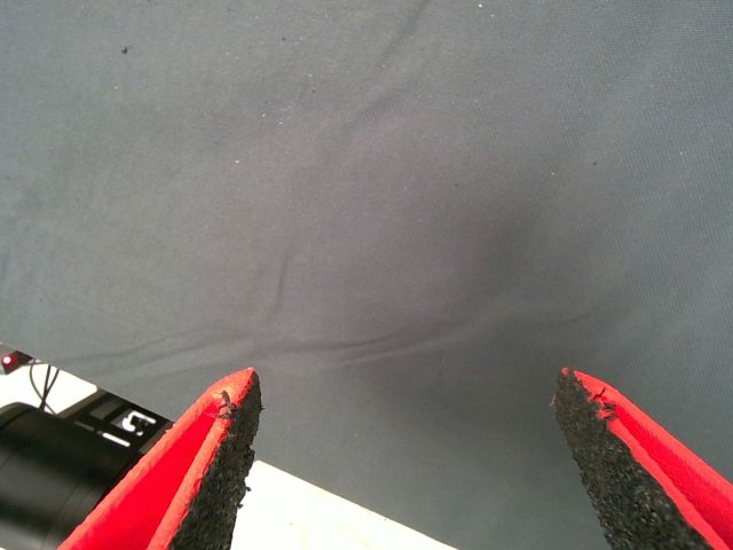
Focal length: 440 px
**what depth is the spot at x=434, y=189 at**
0.169m

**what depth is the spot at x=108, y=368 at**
0.211m

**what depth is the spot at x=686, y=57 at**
0.147m

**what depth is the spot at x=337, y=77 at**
0.159m

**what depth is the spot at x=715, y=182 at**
0.158m

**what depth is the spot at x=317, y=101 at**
0.162m

